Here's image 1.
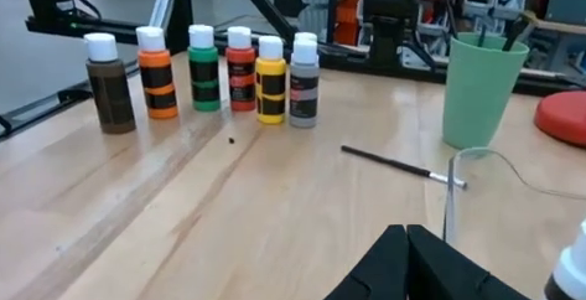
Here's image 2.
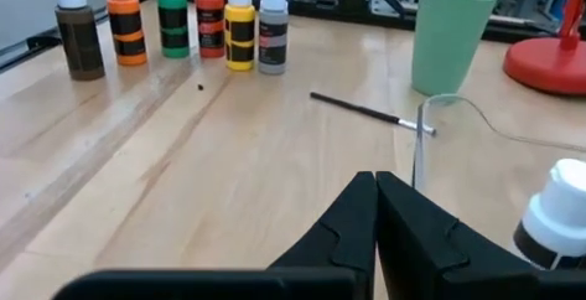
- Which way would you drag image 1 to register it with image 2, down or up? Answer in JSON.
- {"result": "up"}
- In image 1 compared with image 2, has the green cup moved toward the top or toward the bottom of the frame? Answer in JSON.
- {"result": "toward the bottom"}
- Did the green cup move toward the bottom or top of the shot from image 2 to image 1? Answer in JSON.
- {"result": "bottom"}
